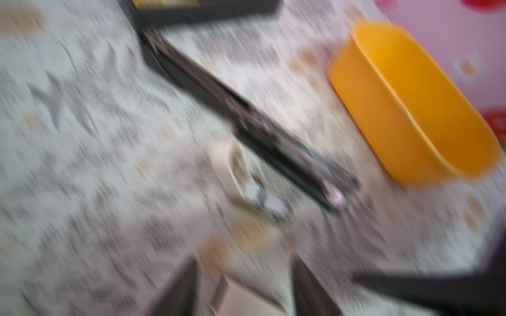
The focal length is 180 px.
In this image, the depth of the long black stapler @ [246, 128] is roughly 20 centimeters.
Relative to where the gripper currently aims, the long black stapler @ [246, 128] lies 0 centimeters right and 3 centimeters up.
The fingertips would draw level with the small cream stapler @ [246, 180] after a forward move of 8 centimeters.
